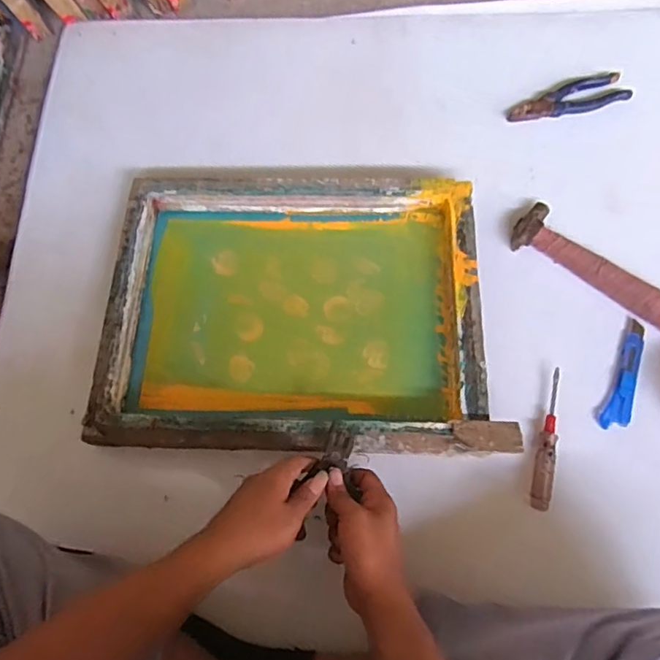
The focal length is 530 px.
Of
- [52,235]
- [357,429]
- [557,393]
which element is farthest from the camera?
[52,235]

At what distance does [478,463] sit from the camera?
62.6cm

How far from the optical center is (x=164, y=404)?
63.6 centimetres

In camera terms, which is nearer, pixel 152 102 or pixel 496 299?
pixel 496 299

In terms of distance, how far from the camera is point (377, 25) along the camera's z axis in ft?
2.73

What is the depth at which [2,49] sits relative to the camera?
823 millimetres

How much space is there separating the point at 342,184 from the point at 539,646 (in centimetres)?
55.1

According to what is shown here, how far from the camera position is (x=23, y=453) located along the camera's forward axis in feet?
1.99

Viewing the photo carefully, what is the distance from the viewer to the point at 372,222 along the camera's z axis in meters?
0.73

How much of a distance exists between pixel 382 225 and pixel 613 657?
52.3 centimetres

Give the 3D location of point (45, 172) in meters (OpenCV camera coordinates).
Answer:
(-0.415, -0.229, 0.745)

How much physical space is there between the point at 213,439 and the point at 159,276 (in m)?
0.24

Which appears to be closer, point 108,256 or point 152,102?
point 108,256

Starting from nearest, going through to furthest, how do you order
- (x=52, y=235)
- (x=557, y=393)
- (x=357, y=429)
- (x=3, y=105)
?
(x=357, y=429) < (x=557, y=393) < (x=52, y=235) < (x=3, y=105)

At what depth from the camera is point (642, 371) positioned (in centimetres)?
66.7

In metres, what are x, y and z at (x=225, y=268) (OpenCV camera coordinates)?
(-0.141, -0.083, 0.697)

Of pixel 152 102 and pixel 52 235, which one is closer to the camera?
pixel 52 235

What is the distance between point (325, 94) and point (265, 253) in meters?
0.31

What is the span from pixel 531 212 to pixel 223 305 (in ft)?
1.43

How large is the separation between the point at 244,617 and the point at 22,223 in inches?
23.53

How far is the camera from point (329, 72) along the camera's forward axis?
0.83 m

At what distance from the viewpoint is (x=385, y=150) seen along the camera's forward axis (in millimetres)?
809

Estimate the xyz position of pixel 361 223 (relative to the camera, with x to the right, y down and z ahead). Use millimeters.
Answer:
(43, -147, 729)
